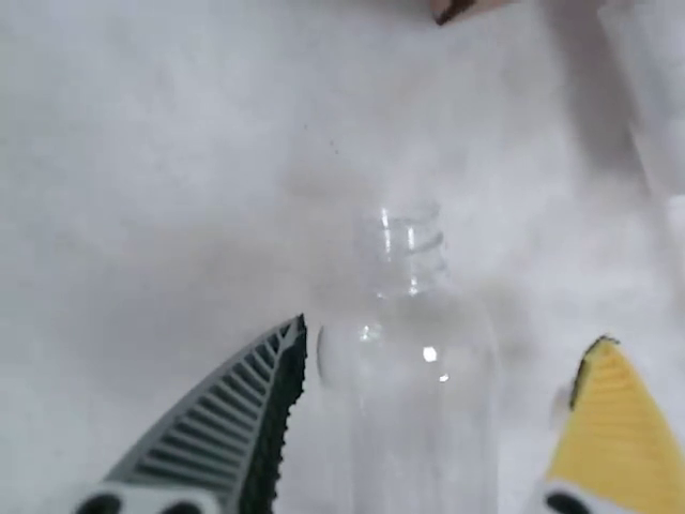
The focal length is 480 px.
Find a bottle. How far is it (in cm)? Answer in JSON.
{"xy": [408, 368], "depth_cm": 13.7}
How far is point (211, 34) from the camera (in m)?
0.118
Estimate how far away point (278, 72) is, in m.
0.119
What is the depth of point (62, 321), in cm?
14.5
